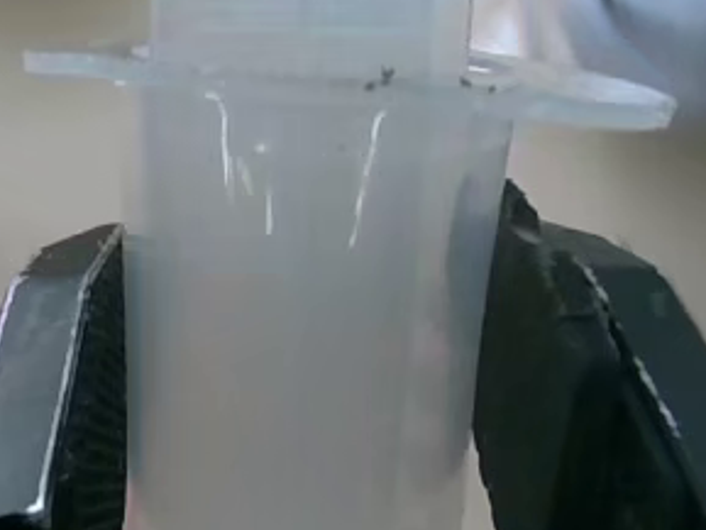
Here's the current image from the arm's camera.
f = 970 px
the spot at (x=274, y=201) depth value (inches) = 3
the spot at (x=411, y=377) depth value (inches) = 4
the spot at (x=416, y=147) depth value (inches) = 3
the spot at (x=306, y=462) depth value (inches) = 4
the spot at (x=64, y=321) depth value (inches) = 3
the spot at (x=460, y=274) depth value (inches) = 3
